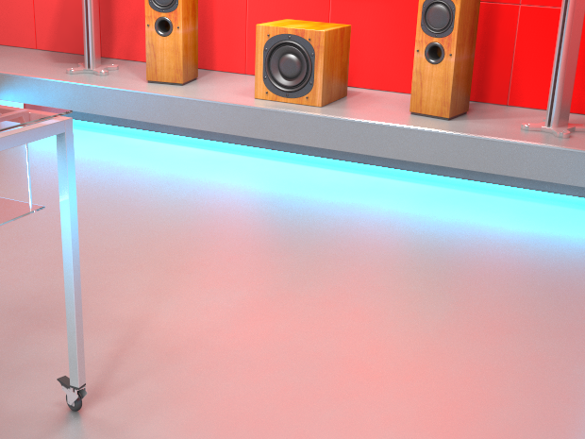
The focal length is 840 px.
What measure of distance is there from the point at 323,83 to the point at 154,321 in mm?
1957

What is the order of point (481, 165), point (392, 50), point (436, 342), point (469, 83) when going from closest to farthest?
point (436, 342), point (481, 165), point (469, 83), point (392, 50)

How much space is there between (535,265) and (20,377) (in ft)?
5.62

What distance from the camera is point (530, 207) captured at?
347 cm

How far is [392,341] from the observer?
228cm

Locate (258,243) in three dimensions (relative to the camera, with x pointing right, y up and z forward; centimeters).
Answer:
(-12, -8, 295)

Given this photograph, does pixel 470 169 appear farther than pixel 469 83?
No

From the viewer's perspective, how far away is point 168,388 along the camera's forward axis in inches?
79.0

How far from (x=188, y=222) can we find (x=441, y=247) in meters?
0.94

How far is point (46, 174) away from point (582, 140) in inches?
91.3

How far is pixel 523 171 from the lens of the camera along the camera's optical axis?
11.5 ft

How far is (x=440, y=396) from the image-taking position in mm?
2016

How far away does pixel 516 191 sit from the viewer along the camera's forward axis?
3686 mm

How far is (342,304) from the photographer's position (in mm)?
2493

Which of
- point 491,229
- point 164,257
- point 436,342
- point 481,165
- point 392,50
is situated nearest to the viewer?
point 436,342

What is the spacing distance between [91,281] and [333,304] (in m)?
0.75

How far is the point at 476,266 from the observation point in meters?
2.82

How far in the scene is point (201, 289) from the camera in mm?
2560

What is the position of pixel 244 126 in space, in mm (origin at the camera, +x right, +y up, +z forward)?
(-227, 446, 4008)

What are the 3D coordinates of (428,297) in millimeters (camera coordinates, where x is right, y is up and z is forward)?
(419, -241, 2562)

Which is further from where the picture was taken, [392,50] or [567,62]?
[392,50]

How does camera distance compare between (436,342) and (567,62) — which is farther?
(567,62)

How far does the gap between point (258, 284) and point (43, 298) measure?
637 millimetres
